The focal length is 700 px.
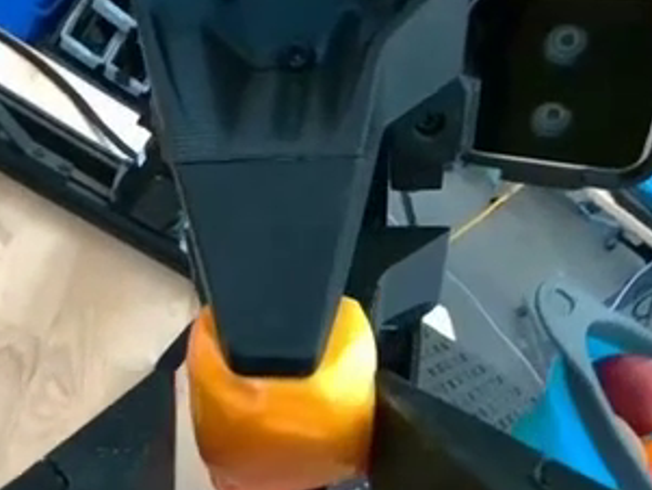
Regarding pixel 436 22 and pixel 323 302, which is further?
pixel 436 22

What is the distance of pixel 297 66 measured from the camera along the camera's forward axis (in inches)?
4.89

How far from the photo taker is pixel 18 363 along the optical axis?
0.386 meters

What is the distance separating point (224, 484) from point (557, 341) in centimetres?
28.5

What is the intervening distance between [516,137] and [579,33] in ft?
0.094

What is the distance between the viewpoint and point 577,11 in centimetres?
16.3

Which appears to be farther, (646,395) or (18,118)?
(18,118)

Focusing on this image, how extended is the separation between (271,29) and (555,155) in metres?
0.089

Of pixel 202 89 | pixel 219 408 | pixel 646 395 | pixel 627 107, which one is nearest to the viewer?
pixel 219 408

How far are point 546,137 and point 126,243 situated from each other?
0.403 m

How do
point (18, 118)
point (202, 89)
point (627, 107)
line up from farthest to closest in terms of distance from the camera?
point (18, 118), point (627, 107), point (202, 89)

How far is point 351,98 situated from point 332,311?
1.44 inches

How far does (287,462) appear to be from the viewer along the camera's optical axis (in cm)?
8.9

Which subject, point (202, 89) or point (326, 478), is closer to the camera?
point (326, 478)

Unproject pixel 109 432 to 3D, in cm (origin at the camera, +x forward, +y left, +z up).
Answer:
(7.7, 2.5, -2.2)

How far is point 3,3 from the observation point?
1924 millimetres

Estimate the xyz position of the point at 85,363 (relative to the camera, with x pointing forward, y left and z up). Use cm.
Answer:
(42.1, 15.3, -7.5)

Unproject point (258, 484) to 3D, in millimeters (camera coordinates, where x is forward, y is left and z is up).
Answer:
(92, 9, -32)

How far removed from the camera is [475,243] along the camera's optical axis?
358.4cm

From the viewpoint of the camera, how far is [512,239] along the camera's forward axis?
3979 millimetres

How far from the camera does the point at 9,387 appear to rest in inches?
14.61

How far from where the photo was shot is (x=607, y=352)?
42.9 cm

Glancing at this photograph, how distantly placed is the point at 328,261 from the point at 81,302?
1.302ft
